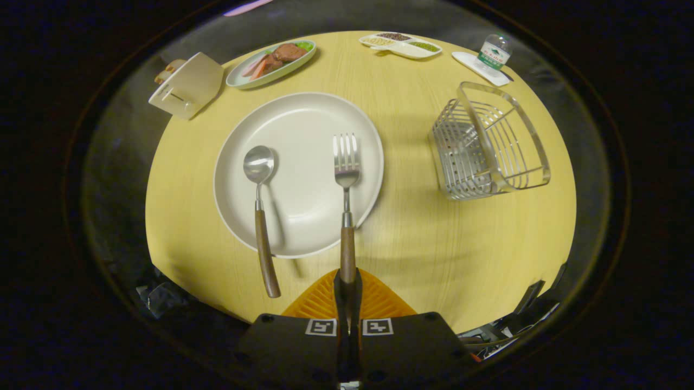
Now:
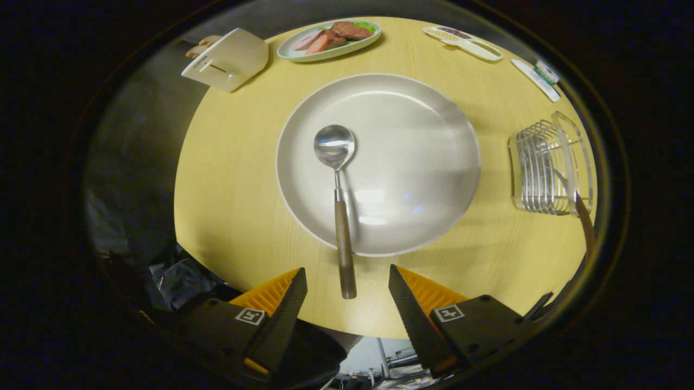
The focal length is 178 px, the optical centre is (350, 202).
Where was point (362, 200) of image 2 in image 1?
[284, 209]
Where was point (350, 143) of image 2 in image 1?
[270, 160]
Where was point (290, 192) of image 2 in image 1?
[226, 207]
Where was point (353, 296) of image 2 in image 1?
[278, 294]
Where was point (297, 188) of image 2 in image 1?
[233, 203]
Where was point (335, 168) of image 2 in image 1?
[258, 183]
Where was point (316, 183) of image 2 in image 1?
[247, 198]
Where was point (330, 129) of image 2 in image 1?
[254, 150]
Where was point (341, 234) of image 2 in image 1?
[259, 239]
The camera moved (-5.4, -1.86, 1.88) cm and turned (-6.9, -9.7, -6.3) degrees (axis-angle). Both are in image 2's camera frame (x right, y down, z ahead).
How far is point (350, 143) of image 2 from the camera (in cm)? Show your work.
Same point in image 1: (270, 160)
Lens distortion: too large to triangulate
Depth ≈ 17.9 cm
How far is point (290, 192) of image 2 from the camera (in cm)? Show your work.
Same point in image 1: (226, 207)
Lens distortion: too large to triangulate
Depth ≈ 18.5 cm
